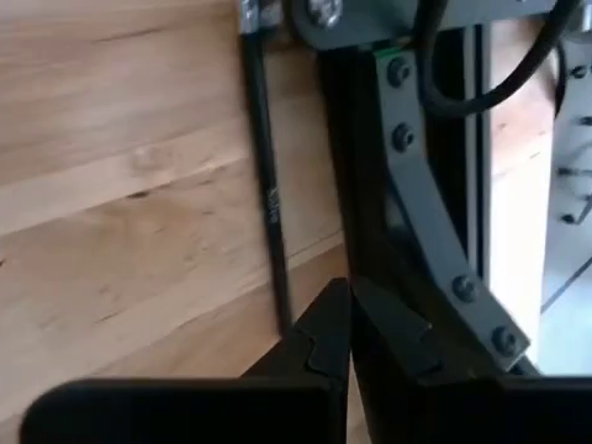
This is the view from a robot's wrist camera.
(1) Give me the depth of the surface at (25, 270). Tell me briefly.
Solution: Close to 10 cm.
(2) Using depth, how far is the surface at (51, 311) from the surface at (228, 46)? Tell me briefly.
Solution: Roughly 9 cm.
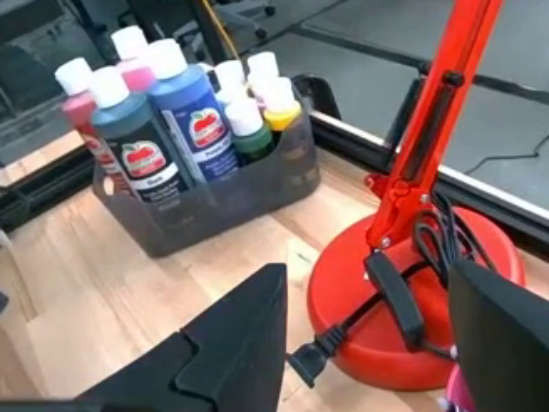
(3) Give me the depth of the surface at (507, 42). Tell me briefly.
Solution: Close to 231 cm.
(4) Using depth, how far is the surface at (223, 238) from the surface at (506, 190)? Tell me briefly.
Solution: Roughly 136 cm.
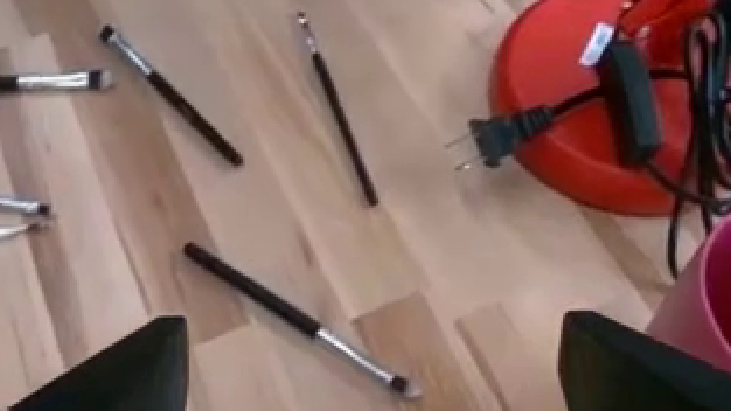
(5) Give me the depth of the surface at (276, 157). Tell me briefly.
Solution: Close to 41 cm.
(6) Using depth, how far is the surface at (330, 255) from the surface at (367, 248)? Tell me briefly.
Solution: Roughly 2 cm.
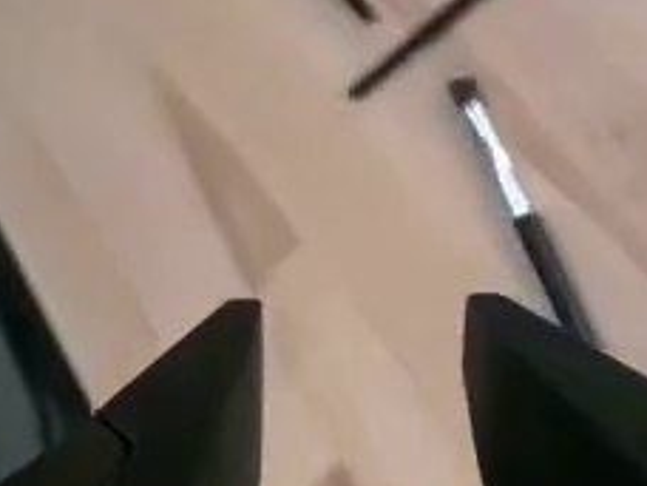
(7) Give me the depth of the surface at (469, 231). Tell me briefly.
Solution: Close to 31 cm.
(8) Using depth, how far is the surface at (588, 325) from the surface at (600, 251)? Tell me briefly.
Solution: Roughly 2 cm.
